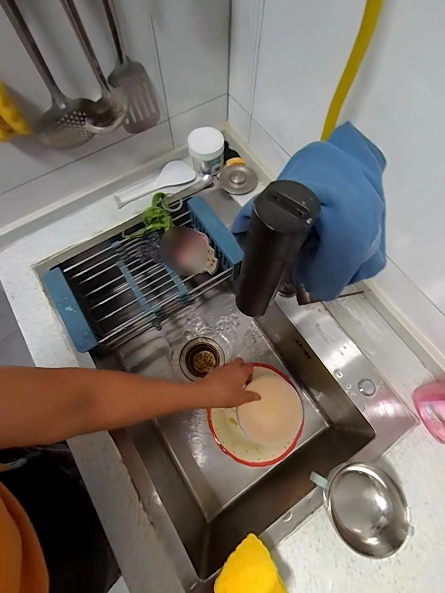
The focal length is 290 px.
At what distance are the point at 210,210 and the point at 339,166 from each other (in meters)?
0.52

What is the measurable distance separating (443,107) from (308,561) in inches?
25.17

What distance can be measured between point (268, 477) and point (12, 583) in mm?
487

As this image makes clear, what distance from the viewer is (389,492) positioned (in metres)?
0.41

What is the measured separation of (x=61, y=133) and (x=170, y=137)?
0.25 metres

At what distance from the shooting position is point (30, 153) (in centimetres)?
48.1

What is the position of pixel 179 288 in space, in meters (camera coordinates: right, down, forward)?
(-0.102, -0.019, 0.668)

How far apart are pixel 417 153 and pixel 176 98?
0.45 meters

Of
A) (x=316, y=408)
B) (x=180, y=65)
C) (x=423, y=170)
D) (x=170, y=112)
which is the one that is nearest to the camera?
(x=423, y=170)

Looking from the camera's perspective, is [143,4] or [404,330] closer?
[143,4]

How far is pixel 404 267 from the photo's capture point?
1.580 ft

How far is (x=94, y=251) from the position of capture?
0.63m

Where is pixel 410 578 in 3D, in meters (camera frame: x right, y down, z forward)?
(0.271, 0.407, 0.411)

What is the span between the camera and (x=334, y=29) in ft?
1.66

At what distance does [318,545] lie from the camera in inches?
16.75

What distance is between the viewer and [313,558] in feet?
1.38

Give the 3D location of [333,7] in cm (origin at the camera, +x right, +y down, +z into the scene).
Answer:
(18.5, -48.2, 47.5)

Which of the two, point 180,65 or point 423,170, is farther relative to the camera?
point 180,65

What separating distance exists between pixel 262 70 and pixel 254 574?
79.9 cm

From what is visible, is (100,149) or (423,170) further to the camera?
(100,149)

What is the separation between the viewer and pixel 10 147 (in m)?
0.45

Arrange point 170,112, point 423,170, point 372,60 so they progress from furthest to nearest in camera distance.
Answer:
point 170,112, point 423,170, point 372,60

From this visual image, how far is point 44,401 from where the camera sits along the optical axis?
0.29 meters
